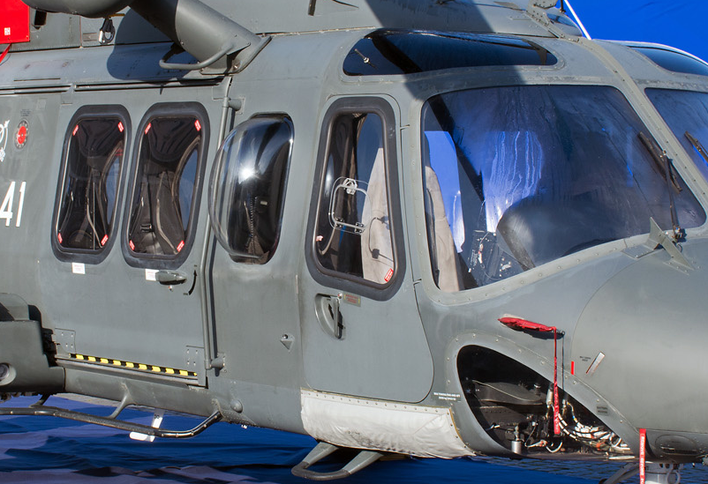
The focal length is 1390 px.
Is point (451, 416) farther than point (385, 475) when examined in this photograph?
No

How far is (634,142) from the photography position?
6.41m

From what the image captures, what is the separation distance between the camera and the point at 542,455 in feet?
20.3

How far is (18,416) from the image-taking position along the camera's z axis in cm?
1170

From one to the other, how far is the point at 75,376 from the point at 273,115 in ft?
7.32

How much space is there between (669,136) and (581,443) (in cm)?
147

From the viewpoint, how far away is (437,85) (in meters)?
6.51

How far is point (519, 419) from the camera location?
637cm

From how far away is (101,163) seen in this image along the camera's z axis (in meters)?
8.10

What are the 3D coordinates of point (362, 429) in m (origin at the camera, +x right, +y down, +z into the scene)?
(0.04, 0.89, 6.60)

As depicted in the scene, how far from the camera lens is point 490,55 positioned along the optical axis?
6.72 m

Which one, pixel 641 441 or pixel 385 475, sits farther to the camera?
pixel 385 475

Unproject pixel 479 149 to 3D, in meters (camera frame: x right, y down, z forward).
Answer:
(0.57, -0.42, 6.33)

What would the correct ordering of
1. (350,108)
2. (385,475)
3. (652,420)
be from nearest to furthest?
1. (652,420)
2. (350,108)
3. (385,475)

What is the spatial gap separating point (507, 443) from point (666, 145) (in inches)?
60.5

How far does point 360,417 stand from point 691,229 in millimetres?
1745

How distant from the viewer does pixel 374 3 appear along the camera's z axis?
7.43 metres

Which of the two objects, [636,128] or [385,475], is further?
[385,475]

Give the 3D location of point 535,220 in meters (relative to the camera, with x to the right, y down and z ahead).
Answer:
(0.79, -0.09, 6.14)

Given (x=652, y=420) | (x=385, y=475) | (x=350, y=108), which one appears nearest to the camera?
(x=652, y=420)

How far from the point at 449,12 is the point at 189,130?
1.55 metres

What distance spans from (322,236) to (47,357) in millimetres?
2406

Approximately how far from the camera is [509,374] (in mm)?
6337
